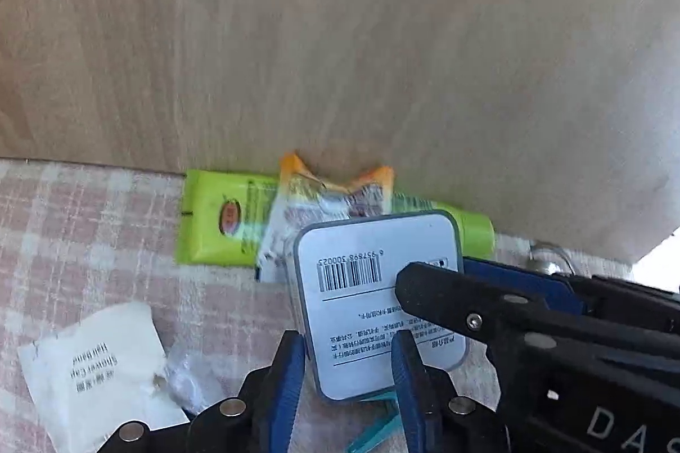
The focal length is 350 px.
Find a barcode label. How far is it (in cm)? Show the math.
Position in the image: (350, 273)
Opposite edges: (317, 276), (380, 267)
Size in pixels = sqrt((380 - 317)^2 + (276 - 267)^2) = 64 px
True size: about 2.0 cm
Depth = focal length * true size / size in pixels = 350 * 2.0 / 64 = 10.9 cm
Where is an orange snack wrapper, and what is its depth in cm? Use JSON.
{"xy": [333, 195], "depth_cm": 13.3}
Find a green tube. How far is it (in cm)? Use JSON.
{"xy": [221, 218], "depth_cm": 13.0}
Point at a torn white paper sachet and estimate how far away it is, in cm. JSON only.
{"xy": [92, 375], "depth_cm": 8.8}
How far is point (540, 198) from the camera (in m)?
0.168
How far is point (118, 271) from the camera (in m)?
0.115
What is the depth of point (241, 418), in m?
0.073
